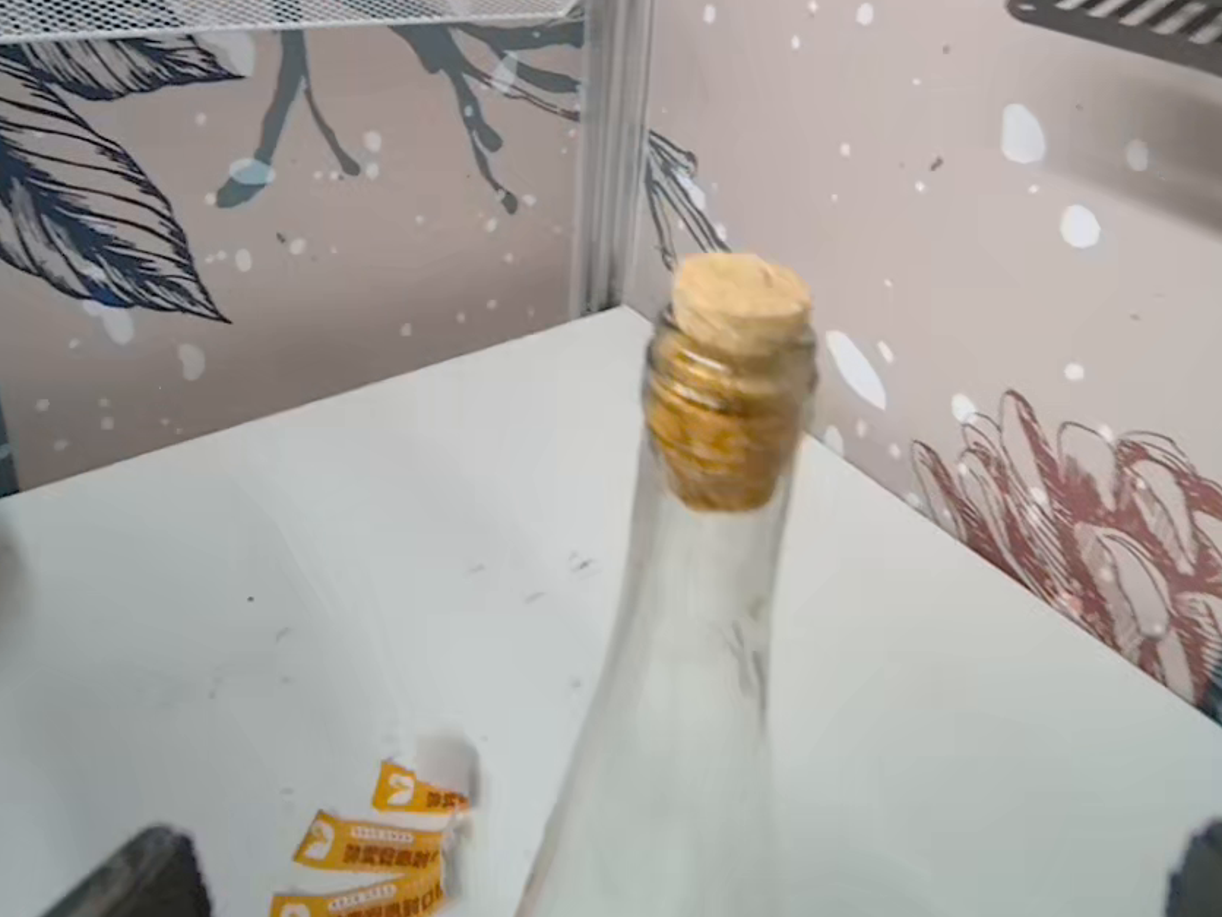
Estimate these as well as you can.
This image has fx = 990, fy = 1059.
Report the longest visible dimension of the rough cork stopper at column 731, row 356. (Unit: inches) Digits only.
1.6
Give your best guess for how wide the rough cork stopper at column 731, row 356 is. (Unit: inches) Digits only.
1.0
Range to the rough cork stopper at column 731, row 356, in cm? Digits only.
15.3
